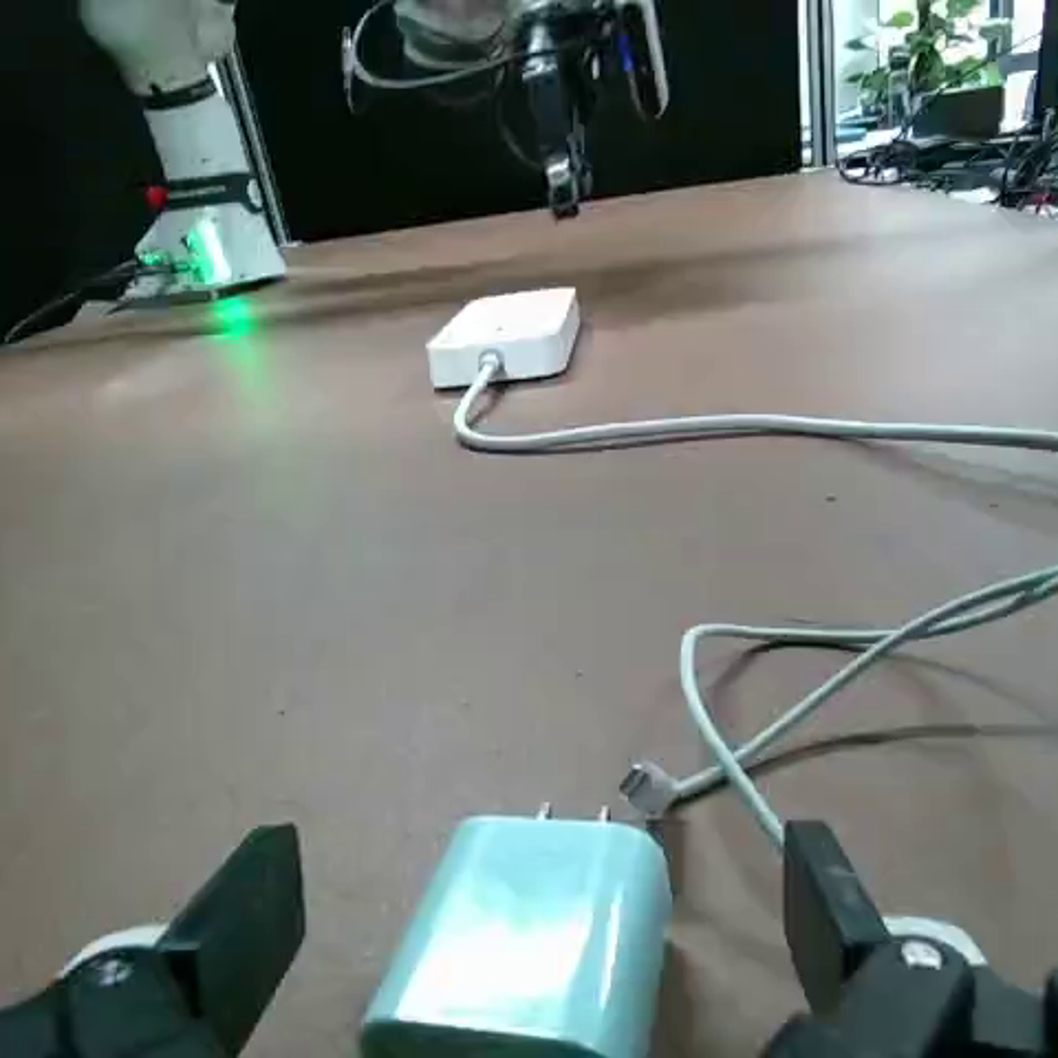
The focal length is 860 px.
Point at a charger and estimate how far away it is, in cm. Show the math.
Location: (530, 937)
Edges: (402, 936), (666, 936)
Size in pixels = 666 - 402 = 264 px
True size ≈ 4.4 cm
Depth = focal length * true size / size in pixels = 860 * 4.4 / 264 = 14.3 cm
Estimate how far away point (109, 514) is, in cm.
42.2
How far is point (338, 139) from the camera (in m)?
1.678
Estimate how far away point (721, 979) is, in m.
0.153
